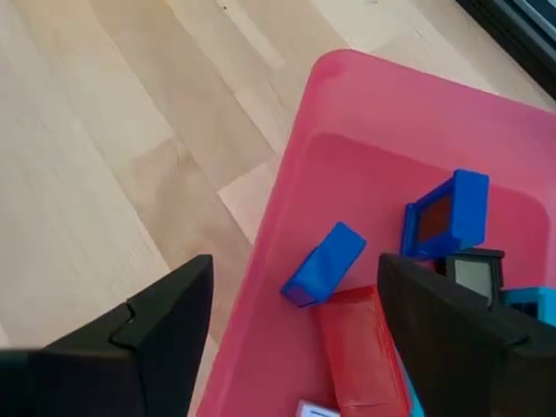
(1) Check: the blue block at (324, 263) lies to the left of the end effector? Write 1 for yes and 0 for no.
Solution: 0
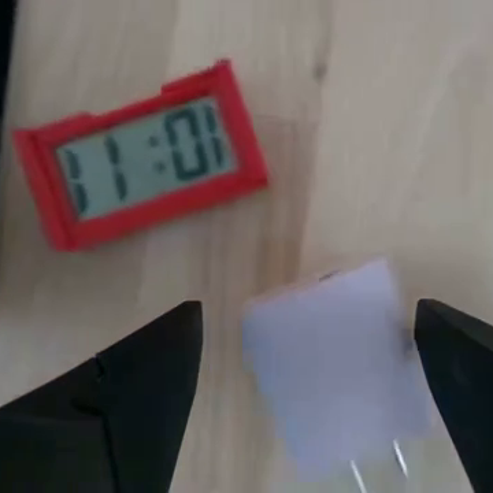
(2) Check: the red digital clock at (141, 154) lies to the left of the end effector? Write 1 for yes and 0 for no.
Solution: 1
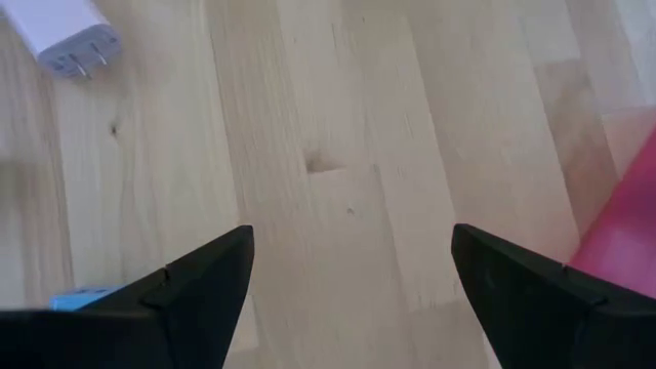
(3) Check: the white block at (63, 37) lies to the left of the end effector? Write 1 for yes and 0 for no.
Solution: 1
